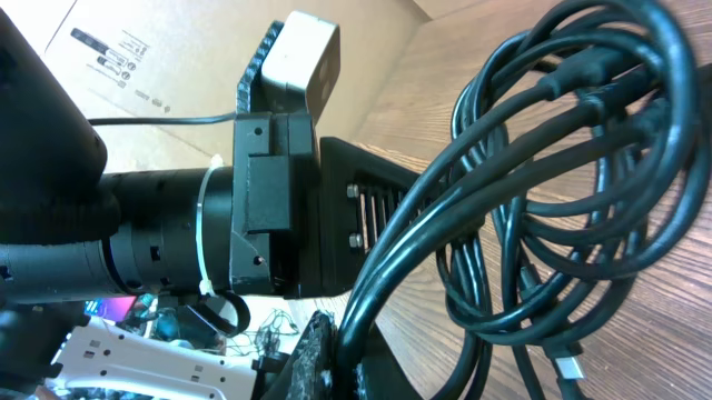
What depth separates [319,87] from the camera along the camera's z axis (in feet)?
0.578

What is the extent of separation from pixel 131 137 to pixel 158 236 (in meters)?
0.812

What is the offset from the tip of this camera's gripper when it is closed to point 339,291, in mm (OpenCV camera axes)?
(-5, 1, 42)

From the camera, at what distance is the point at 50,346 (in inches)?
13.27

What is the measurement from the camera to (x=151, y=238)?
137mm

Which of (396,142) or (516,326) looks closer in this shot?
(516,326)

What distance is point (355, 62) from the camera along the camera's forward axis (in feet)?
3.138

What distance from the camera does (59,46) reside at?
73.5 cm

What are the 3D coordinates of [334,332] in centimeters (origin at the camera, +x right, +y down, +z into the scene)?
(-0.4, 3.0, 8.1)

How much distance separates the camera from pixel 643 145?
0.328ft

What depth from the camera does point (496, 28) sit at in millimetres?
677

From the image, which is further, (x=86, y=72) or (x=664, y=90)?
(x=86, y=72)

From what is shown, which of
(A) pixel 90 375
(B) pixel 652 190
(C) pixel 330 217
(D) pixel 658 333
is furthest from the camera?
(A) pixel 90 375

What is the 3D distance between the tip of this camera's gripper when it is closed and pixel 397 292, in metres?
0.475

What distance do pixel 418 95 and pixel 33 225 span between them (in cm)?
77.3

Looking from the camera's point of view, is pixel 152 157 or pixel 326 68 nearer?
pixel 326 68

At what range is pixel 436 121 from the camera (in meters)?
0.693

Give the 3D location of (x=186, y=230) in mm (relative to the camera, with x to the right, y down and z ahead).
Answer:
(-63, 12, 137)

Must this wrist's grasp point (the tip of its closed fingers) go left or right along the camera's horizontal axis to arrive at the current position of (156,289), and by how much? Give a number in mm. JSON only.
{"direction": "left", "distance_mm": 79}

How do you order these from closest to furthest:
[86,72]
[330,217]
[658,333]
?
[330,217]
[658,333]
[86,72]

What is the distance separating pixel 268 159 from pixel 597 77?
4.13 inches

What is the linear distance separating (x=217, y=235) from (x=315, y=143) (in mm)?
51

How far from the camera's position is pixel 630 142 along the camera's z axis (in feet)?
0.326

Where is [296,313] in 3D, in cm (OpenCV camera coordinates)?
(-12.2, 25.0, 77.7)

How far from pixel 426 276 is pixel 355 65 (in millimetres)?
647

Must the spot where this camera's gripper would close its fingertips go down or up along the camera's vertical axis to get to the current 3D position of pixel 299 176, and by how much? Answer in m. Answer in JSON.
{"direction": "up", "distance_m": 0.043}
